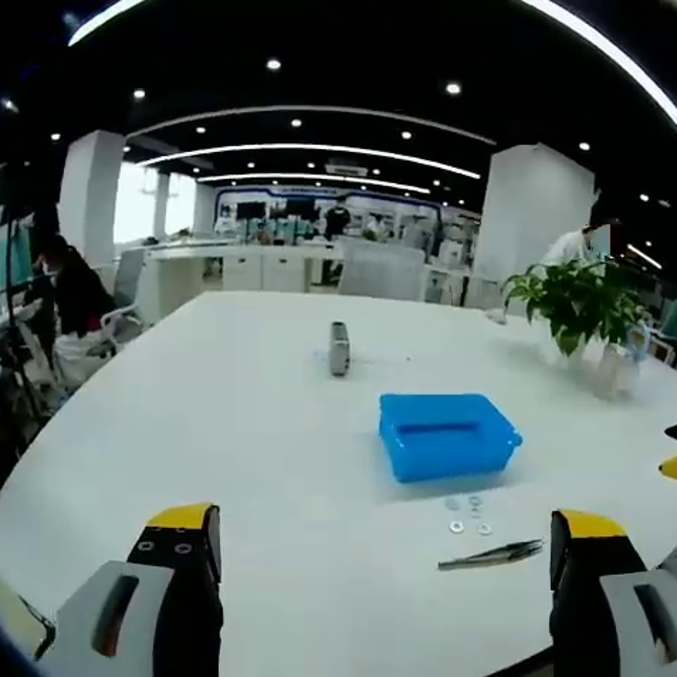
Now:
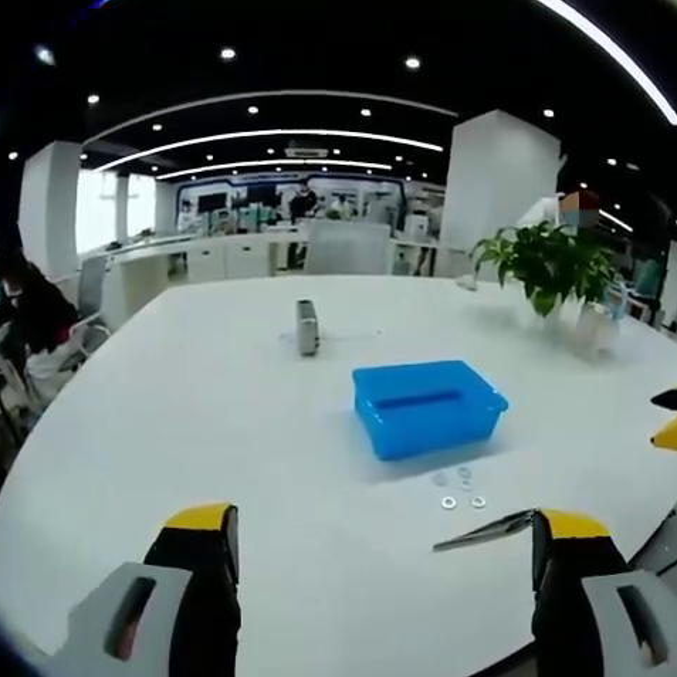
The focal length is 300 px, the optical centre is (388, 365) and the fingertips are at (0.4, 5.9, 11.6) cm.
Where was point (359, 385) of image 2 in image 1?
[385, 410]
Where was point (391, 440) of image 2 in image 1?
[409, 465]
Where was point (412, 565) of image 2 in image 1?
[417, 583]
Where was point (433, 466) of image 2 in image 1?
[447, 492]
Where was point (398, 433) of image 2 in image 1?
[417, 458]
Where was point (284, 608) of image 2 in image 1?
[291, 612]
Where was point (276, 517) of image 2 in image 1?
[290, 526]
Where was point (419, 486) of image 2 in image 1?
[431, 509]
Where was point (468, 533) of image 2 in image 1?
[473, 556]
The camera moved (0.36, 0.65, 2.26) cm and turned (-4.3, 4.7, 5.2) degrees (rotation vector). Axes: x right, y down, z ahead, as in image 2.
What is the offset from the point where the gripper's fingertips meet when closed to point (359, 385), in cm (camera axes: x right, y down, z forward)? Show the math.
In image 1: (385, 410)
Lens distortion: small
Without the rotation = (385, 410) rotated by (4.3, -4.7, -5.2) degrees = (364, 389)
Shift in x = 364 - 359 = 5 px, too small to triangulate
Depth by eye ≈ 35.2 cm
Right of the camera = (x - centre x) · depth / focal length = (359 - 388) · 35.2 / 300 = -3.4 cm
Down from the camera = (y - centre y) · depth / focal length = (385 - 365) · 35.2 / 300 = 2.3 cm
Offset = (right, down, depth) - fingertips = (-3.4, 2.3, 35.2) - (0.4, 5.9, 11.6) = (-3.8, -3.6, 23.6) cm
Between the fingers? no
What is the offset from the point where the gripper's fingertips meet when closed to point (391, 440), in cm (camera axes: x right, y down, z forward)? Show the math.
In image 1: (409, 465)
Lens distortion: small
Without the rotation = (409, 465) rotated by (4.3, -4.7, -5.2) degrees = (392, 439)
Shift in x = 392 - 391 = 1 px, too small to triangulate
Depth by eye ≈ 29.8 cm
Right of the camera ≈ 0.2 cm
Down from the camera ≈ 7.6 cm
Offset = (right, down, depth) - fingertips = (0.2, 7.6, 29.8) - (0.4, 5.9, 11.6) = (-0.2, 1.7, 18.2) cm
Between the fingers? no
